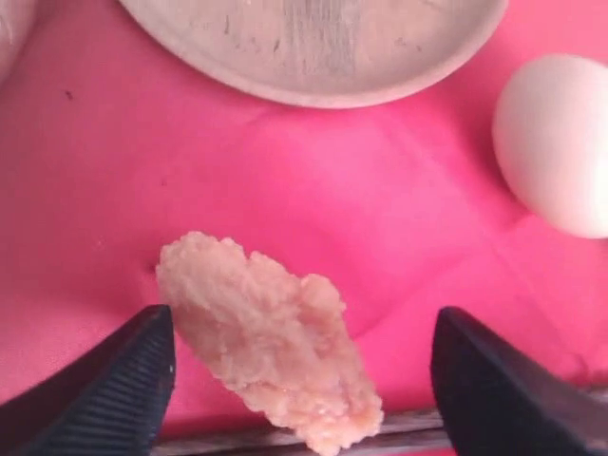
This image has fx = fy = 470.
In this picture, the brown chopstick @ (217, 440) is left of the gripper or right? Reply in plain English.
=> To bring the tool in line with the brown chopstick @ (217, 440), nudge it left.
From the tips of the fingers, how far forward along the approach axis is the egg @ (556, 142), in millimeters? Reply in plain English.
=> Along the gripper's pointing direction, the egg @ (556, 142) lies ahead of the fingertips by 30 millimeters.
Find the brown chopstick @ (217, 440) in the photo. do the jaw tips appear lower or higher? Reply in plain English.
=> In the photo, the jaw tips appear higher than the brown chopstick @ (217, 440).
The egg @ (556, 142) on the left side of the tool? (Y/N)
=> N.
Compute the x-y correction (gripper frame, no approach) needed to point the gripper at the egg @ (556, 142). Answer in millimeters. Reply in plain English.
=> To line the gripper up with the egg @ (556, 142) in its own frame, it should move 71 millimeters to the right and 44 millimeters up.
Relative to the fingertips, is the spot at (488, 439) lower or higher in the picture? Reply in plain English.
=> In the picture, the spot at (488, 439) appears lower than the fingertips.
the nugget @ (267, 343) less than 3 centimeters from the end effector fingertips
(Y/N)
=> Y.
